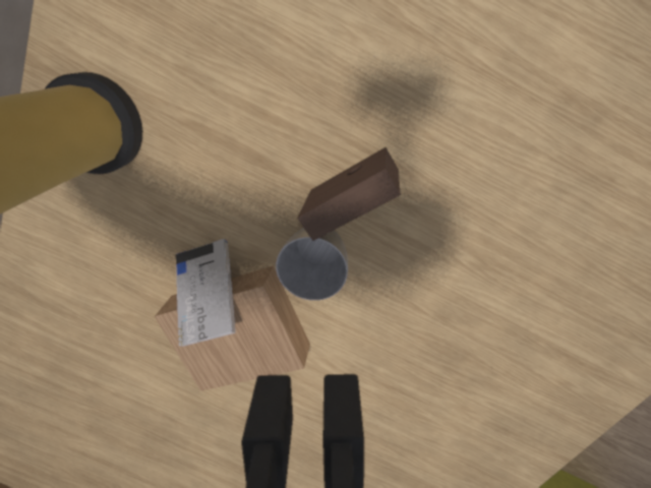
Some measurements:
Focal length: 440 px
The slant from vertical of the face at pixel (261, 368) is 90 degrees.
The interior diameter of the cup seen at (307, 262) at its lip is 2.4 inches.
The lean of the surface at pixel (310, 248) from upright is 90 degrees.
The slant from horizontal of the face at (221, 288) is 45 degrees.
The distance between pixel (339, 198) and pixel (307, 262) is 4.8 inches.
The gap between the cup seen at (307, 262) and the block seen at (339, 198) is 0.2 inches.
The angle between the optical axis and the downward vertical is 27 degrees.
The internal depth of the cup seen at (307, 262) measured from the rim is 2.0 inches.
